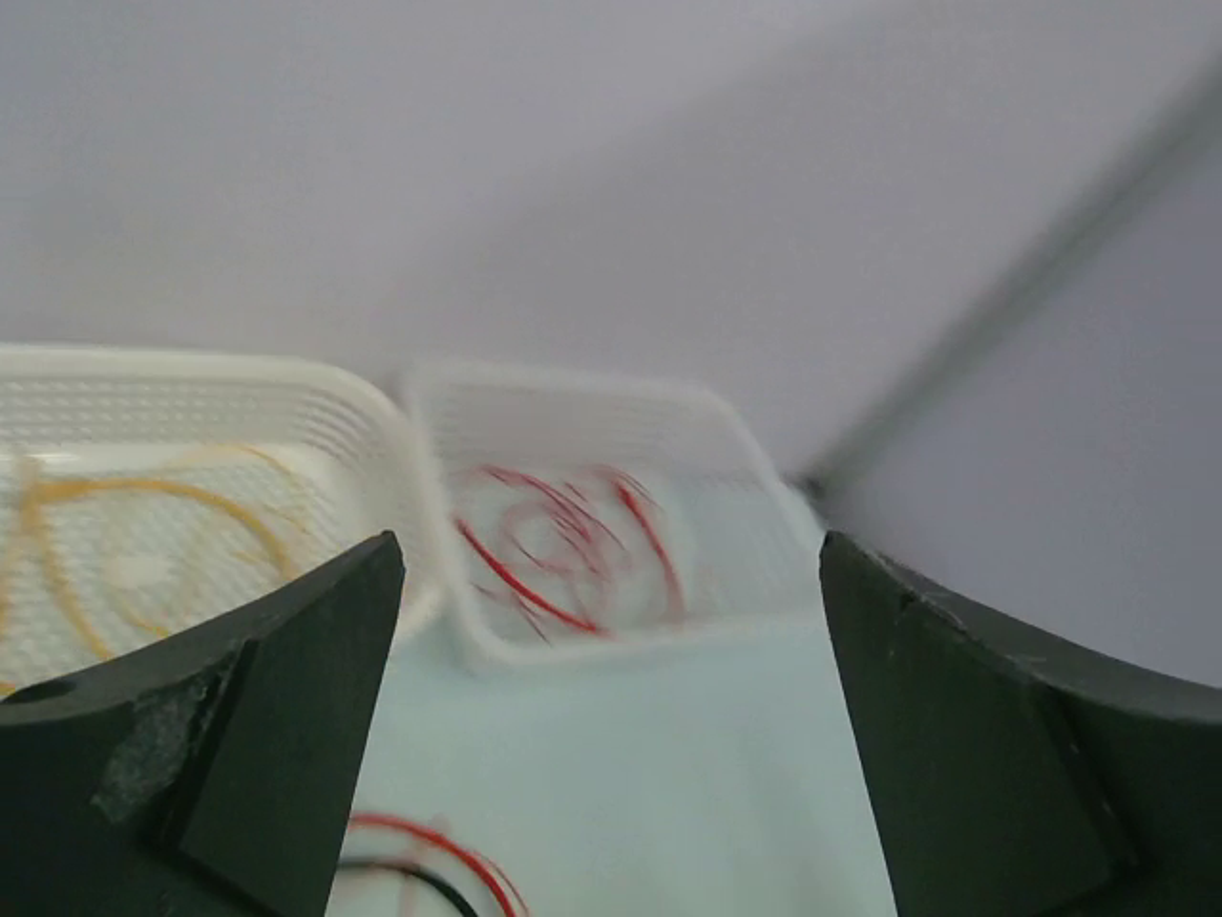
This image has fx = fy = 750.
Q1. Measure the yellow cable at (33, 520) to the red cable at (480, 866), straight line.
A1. 35.6 cm

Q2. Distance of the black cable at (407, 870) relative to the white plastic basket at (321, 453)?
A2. 31.0 cm

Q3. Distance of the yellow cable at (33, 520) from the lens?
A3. 46.6 cm

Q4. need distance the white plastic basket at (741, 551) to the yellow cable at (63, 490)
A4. 53.7 cm

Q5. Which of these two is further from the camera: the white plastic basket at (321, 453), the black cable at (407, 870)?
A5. the white plastic basket

